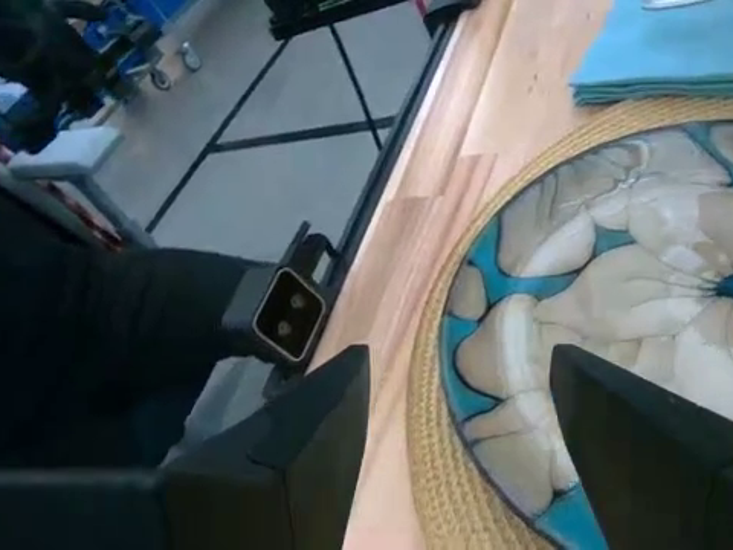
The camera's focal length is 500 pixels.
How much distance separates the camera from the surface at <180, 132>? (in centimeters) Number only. 281.3
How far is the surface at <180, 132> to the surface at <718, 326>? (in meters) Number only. 2.974
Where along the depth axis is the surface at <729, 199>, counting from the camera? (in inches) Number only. 8.5
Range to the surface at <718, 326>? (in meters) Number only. 0.190
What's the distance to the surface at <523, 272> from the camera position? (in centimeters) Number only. 24.7
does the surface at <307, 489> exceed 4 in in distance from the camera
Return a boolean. False
